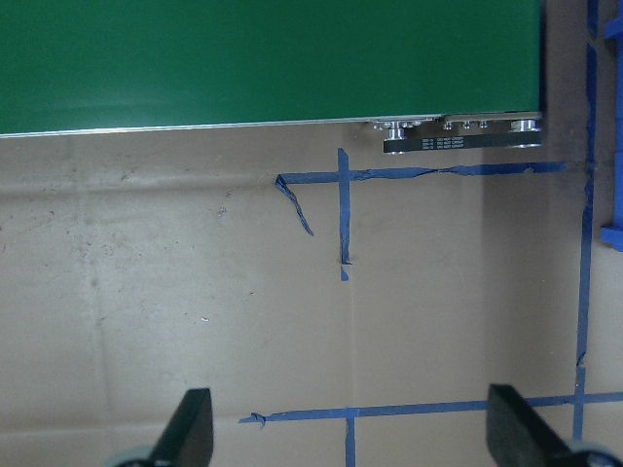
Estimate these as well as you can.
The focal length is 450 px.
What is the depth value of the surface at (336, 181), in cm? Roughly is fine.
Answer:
43
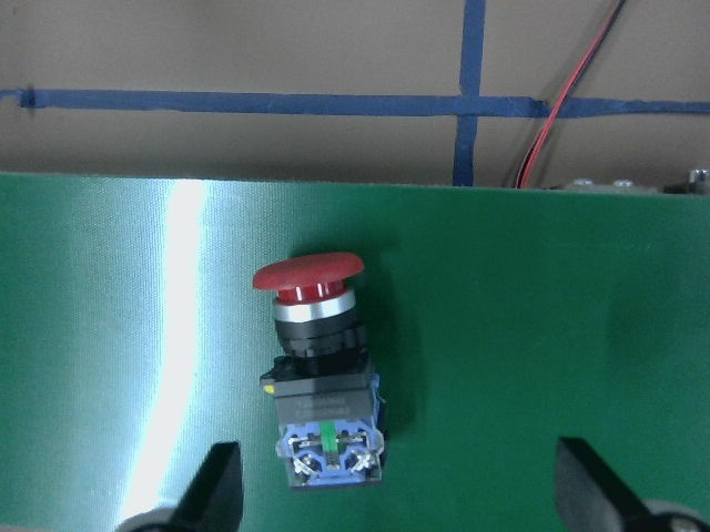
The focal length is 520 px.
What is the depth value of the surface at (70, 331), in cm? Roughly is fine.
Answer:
22
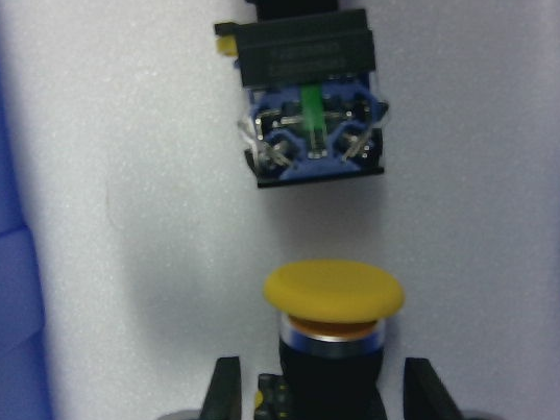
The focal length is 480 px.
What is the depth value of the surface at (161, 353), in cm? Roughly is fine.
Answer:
16
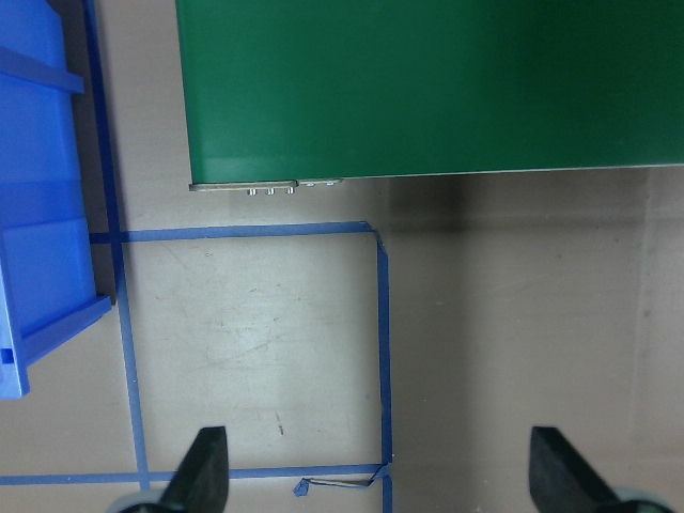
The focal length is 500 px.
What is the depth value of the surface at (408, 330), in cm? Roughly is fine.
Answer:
46
